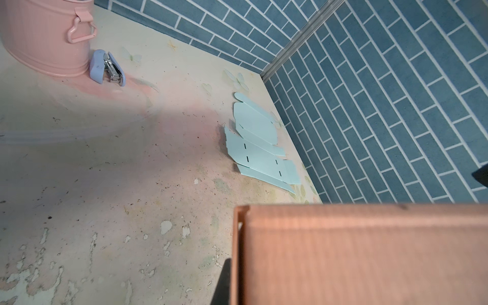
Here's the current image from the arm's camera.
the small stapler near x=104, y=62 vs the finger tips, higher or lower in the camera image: higher
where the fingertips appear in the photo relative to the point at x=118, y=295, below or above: above
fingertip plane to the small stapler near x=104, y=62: 288 millimeters
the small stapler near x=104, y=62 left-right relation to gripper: left
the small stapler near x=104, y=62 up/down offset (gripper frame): 106 millimeters up
